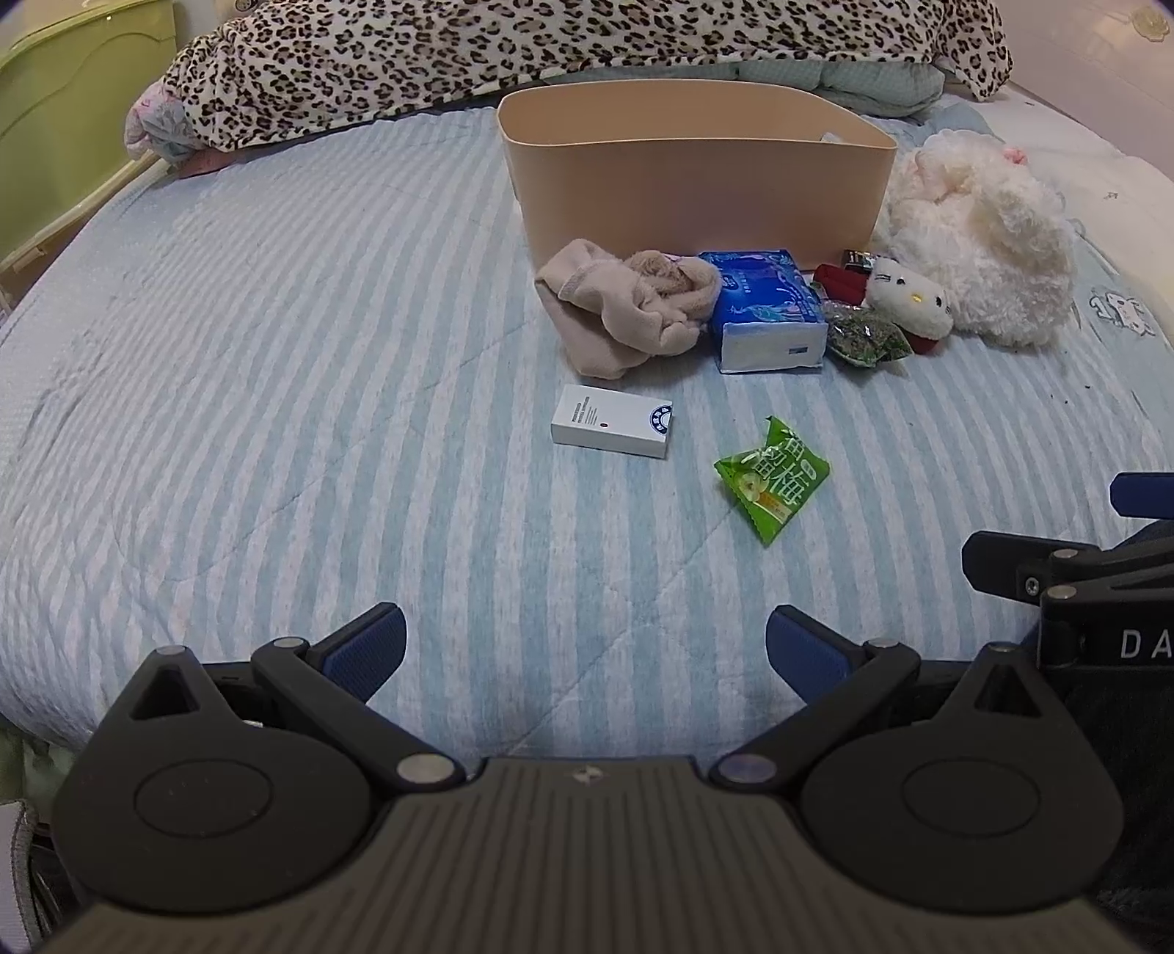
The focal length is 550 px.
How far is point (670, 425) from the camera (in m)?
0.293
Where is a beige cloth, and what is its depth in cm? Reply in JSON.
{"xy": [630, 312], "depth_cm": 26.5}
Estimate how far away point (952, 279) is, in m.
0.313
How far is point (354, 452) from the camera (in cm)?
29.2
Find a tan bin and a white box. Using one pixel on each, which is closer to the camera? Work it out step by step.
Tan bin: pixel (698, 183), depth ≈ 30.6 cm
White box: pixel (613, 422), depth ≈ 27.5 cm
Depths: 27.5 < 30.6
Answer: white box
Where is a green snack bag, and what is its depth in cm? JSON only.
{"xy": [773, 483], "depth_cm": 25.9}
